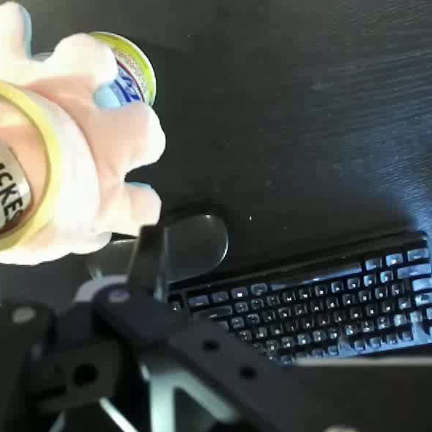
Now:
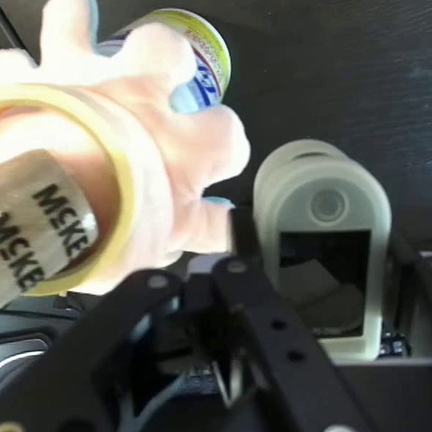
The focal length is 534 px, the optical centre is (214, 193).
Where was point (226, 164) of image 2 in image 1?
[145, 150]
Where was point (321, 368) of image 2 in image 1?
on the gripper
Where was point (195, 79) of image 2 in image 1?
[119, 83]
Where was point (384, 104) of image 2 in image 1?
[292, 114]
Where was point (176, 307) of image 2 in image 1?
on the gripper
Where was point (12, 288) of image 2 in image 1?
out of view
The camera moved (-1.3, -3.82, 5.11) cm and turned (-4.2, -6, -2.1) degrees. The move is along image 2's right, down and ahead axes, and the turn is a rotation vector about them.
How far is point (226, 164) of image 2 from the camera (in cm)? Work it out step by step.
In image 1: (145, 150)
Lens distortion: small
With the camera's turn undone = (145, 150) rotated by (4.2, 6, 2.1) degrees = (203, 109)
Shift in y = 109 - 164 = -55 px
Pixels from centre = 109 - 193 = -84 px
Depth = (focal length · move down - pixels from centre · move ahead) / shift = (534 · (-3.82) - (-84) · 5.11) / (-55) = (-2039.88 - (-429.24)) / (-55) = -1610.64 / (-55) = 29.3 cm
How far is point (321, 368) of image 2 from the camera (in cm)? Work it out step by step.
In image 1: it moves with the camera, so can't triangulate
Depth ≈ 8.6 cm
